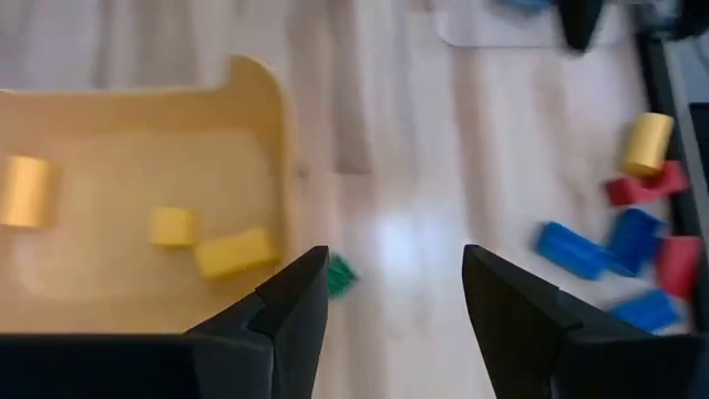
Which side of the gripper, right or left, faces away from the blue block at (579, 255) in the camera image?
left

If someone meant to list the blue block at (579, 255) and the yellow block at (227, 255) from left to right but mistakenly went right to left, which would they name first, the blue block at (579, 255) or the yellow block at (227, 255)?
the blue block

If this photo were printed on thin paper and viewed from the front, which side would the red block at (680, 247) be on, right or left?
right

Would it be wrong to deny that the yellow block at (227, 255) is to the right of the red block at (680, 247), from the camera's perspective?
no

